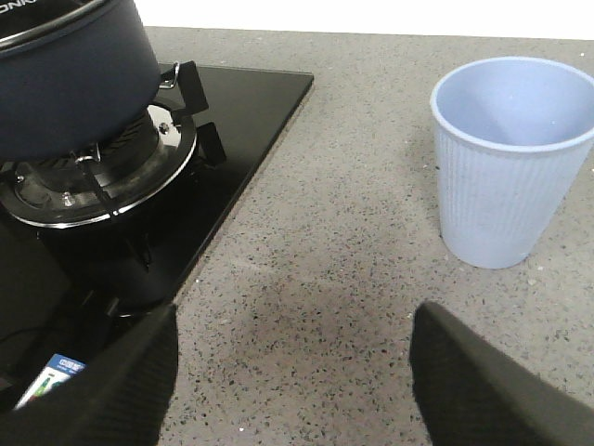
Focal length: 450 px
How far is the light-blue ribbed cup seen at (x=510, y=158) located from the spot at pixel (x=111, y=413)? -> roughly 0.194 metres
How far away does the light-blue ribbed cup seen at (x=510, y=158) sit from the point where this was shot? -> It's roughly 0.210 metres from the lens.
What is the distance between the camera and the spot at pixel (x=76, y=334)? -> That's 0.296 metres.
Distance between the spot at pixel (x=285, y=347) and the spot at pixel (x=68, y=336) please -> About 0.142 metres.
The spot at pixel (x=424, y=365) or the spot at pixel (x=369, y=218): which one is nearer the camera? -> The spot at pixel (x=424, y=365) is the nearer one.
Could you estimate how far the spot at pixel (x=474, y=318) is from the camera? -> It's about 0.269 metres away.
